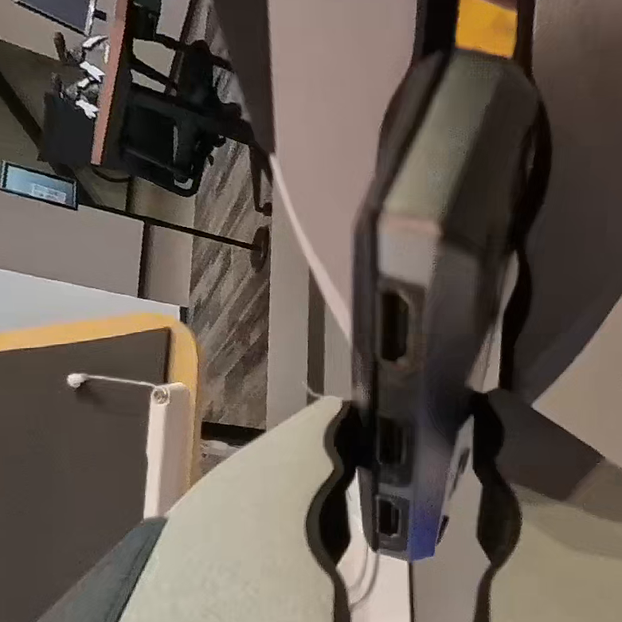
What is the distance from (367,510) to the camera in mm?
122

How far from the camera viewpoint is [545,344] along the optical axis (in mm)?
122

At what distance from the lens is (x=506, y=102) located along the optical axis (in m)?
0.094

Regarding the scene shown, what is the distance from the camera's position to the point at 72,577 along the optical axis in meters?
0.438

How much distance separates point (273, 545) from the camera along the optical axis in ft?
0.278
